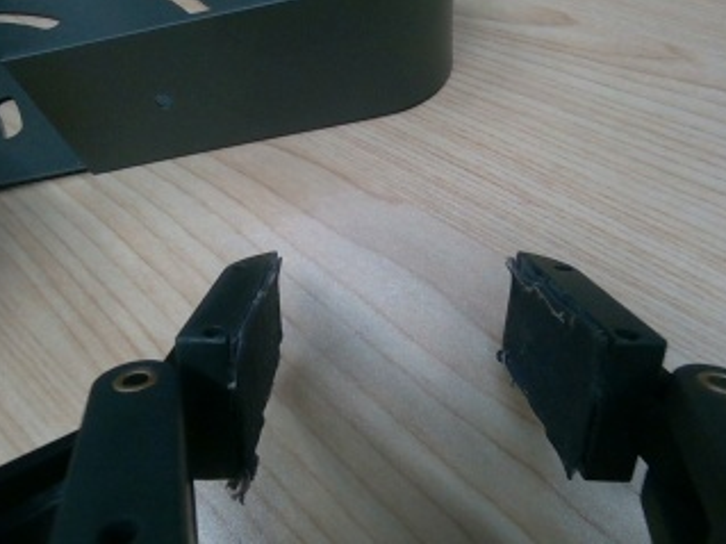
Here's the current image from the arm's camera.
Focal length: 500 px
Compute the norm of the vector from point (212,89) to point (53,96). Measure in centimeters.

That's roughly 4.1 cm.

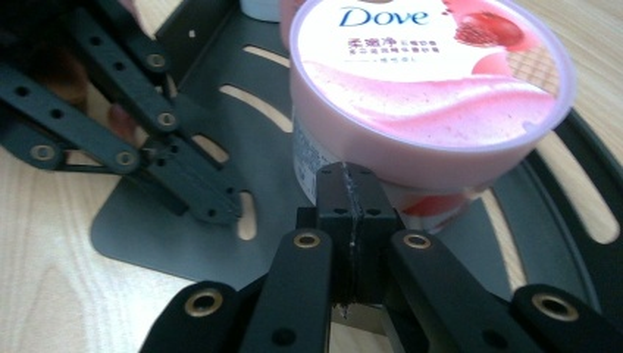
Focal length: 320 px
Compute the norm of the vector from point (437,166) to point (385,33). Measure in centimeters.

That's roughly 5.1 cm.

